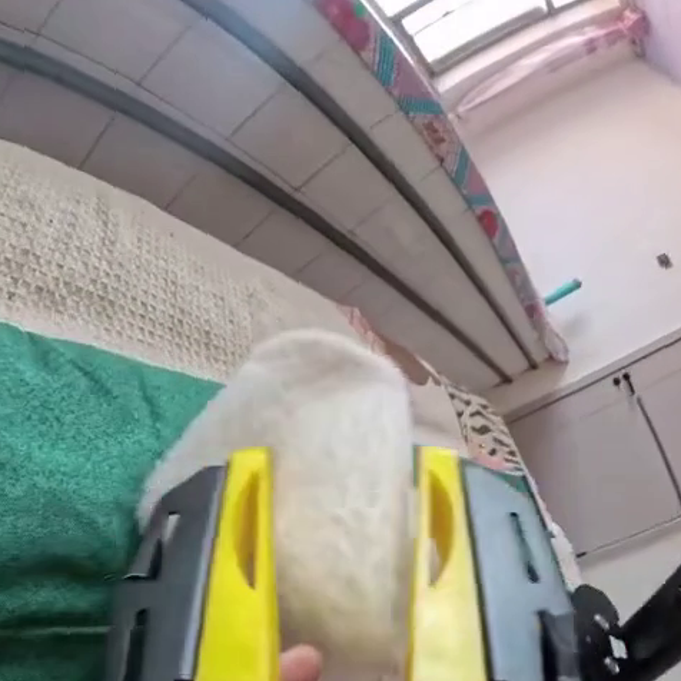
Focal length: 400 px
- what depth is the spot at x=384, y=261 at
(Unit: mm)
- 1337 mm
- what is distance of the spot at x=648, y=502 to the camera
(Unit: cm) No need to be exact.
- 193 cm
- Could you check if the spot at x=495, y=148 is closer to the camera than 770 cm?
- yes
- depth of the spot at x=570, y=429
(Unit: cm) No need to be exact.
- 237 cm
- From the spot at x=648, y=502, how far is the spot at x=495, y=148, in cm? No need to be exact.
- 295 cm
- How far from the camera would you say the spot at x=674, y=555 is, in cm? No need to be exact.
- 171 cm
